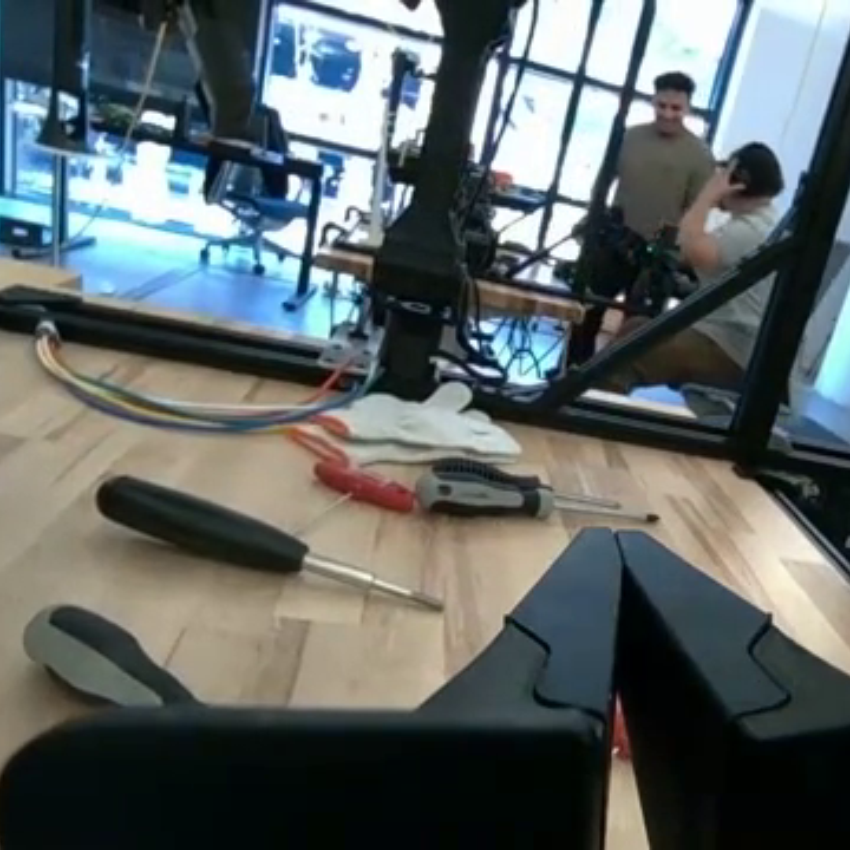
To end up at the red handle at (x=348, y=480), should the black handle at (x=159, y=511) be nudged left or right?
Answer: right
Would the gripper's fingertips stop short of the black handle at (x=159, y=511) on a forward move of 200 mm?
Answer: yep
